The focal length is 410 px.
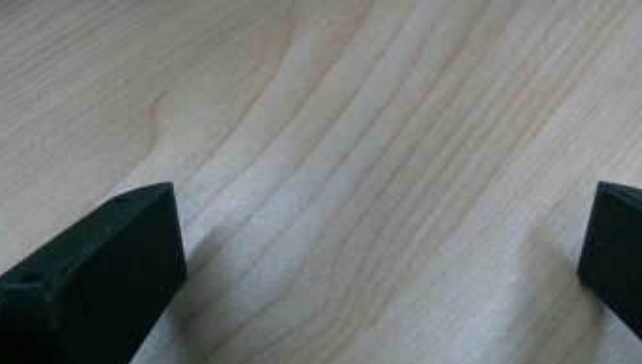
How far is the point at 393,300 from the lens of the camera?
3.64 inches

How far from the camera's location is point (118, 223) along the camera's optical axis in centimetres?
6.7

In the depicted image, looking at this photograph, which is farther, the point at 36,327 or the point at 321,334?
the point at 321,334

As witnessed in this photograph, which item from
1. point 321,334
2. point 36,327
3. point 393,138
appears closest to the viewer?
point 36,327

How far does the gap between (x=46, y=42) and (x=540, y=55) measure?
151 mm

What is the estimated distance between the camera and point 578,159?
0.10 metres

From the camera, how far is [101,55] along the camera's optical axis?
0.13 meters

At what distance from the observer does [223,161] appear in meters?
0.11

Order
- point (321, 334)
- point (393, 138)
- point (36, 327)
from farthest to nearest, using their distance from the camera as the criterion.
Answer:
point (393, 138), point (321, 334), point (36, 327)

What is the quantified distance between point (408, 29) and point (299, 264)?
8.0cm

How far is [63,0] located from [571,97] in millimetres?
161

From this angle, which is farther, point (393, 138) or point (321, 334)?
point (393, 138)

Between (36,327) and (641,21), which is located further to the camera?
(641,21)

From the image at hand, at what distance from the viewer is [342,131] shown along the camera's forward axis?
0.11 metres

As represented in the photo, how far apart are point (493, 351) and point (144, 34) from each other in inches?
5.22

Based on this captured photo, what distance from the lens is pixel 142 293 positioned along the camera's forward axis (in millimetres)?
71

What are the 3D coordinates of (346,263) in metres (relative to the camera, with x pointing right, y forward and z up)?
(0.006, 0.097, -0.019)

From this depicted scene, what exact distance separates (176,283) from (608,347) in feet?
0.31

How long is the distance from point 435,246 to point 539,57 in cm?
6.9

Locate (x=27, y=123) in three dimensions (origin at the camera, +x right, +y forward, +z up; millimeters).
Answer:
(-82, 120, 16)

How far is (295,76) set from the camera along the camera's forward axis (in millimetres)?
122

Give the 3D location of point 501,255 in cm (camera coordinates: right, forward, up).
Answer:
(4.3, 9.5, -1.8)

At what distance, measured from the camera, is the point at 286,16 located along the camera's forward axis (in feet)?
0.43
